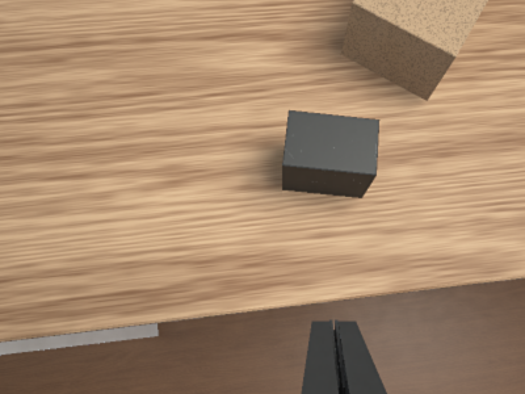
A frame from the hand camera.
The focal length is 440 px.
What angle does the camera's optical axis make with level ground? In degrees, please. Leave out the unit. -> 74
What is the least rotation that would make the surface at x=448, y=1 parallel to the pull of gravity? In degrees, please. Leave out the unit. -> 90
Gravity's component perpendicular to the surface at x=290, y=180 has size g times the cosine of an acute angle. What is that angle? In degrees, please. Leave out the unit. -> 90
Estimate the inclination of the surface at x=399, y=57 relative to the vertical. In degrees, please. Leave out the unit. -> 0
